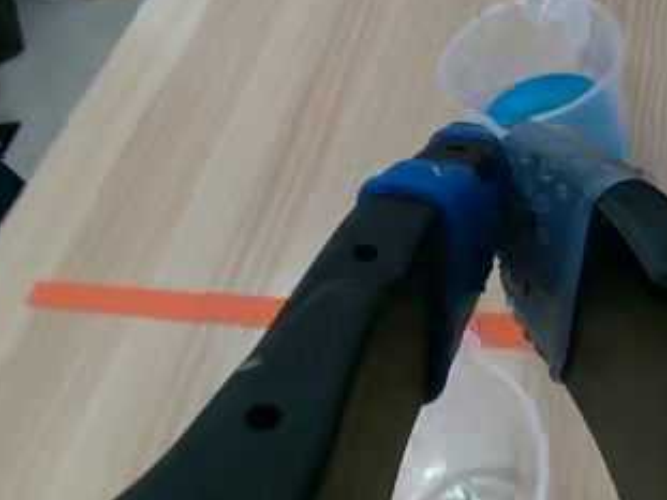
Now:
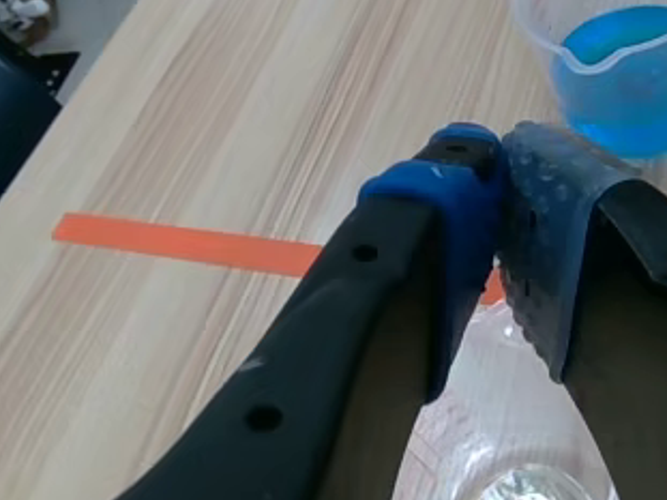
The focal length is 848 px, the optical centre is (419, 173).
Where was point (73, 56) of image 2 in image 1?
[15, 126]
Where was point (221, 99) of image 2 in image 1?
[182, 168]
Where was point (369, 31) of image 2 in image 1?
[316, 100]
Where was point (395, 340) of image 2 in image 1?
on the gripper
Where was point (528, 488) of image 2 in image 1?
out of view
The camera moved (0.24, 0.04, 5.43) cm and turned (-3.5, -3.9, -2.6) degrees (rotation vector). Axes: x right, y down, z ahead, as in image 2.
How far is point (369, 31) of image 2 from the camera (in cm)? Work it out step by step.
Match in image 1: (316, 100)
Lens distortion: small
With the camera's turn undone = (316, 100) rotated by (3.5, 3.9, 2.6) degrees = (378, 45)
Disparity in y = 45 − 31 = 14 px
Pixels from centre = 45 − 173 = -128 px
Depth = (focal length × move down − pixels from centre × move ahead) ÷ disparity = (848 × 0.04 − (-128) × 5.43) ÷ 14 = (33.92 − (-695.04)) ÷ 14 = 728.96 ÷ 14 = 52.1 cm
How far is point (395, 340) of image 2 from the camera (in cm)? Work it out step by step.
Match in image 1: it moves with the camera, so can't triangulate
Depth by eye ≈ 8.7 cm
